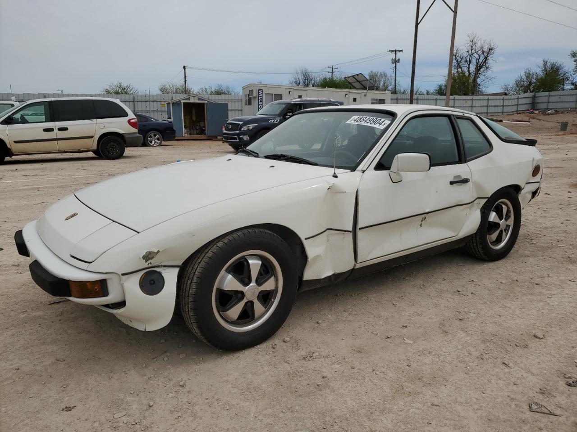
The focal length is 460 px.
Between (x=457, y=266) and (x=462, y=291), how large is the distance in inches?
24.2

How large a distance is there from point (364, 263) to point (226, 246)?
44.6 inches

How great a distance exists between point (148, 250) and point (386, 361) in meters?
1.49

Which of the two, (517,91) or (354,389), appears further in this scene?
(517,91)

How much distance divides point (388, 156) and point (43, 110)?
11185mm

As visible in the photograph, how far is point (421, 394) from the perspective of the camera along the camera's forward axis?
237cm

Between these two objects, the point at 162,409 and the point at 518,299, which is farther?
the point at 518,299

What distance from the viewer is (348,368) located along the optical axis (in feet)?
8.52

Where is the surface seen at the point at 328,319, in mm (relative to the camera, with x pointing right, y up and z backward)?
(278, -721, -3189)

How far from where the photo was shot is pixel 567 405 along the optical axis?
2.27m

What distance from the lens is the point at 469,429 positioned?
212cm

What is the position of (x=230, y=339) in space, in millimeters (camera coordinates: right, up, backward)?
(-338, -715, -2646)

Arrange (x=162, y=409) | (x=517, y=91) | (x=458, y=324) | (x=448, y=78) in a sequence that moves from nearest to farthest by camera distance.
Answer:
(x=162, y=409) → (x=458, y=324) → (x=448, y=78) → (x=517, y=91)

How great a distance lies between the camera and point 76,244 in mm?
2477

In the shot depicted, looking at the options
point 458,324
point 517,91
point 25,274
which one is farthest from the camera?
point 517,91

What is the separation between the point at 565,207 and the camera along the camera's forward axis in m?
6.51

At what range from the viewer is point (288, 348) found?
2807mm

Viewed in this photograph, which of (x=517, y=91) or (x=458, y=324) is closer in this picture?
(x=458, y=324)

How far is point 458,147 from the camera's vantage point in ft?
12.9

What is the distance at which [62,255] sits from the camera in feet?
8.20

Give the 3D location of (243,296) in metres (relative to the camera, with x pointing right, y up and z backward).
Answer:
(-0.26, -0.47, -2.67)

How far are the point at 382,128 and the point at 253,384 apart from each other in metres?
2.06

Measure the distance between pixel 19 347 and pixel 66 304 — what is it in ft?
1.95
